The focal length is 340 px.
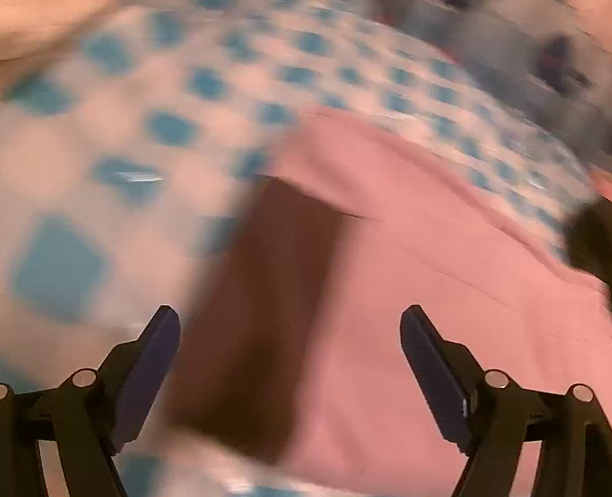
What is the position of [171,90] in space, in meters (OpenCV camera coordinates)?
(-0.154, -0.181, 0.337)

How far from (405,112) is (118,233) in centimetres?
57.6

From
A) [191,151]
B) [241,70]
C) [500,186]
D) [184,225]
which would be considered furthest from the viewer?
[500,186]

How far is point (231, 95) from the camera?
407 mm

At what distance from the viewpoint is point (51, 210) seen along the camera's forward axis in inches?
7.70

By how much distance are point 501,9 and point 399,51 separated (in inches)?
15.71

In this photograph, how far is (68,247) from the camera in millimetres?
200

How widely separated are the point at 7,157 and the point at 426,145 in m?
0.641

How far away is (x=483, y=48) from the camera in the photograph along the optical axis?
791 mm

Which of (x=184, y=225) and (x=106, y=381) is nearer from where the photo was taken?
(x=106, y=381)

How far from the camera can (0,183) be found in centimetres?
16.9

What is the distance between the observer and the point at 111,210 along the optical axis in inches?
9.18

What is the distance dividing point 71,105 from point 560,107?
4.292 ft

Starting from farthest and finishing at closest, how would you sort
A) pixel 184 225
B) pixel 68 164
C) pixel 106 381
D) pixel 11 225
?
1. pixel 184 225
2. pixel 68 164
3. pixel 11 225
4. pixel 106 381

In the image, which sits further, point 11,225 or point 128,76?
point 128,76

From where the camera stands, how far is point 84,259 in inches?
8.11

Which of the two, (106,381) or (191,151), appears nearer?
(106,381)

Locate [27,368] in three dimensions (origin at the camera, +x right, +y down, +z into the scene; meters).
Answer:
(-0.185, 0.087, 0.159)

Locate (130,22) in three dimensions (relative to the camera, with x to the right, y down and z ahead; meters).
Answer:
(-0.202, -0.259, 0.289)

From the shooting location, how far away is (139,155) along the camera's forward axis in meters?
0.278

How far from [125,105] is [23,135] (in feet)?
0.388

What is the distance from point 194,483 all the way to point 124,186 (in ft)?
0.787

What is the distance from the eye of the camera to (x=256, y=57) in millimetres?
467
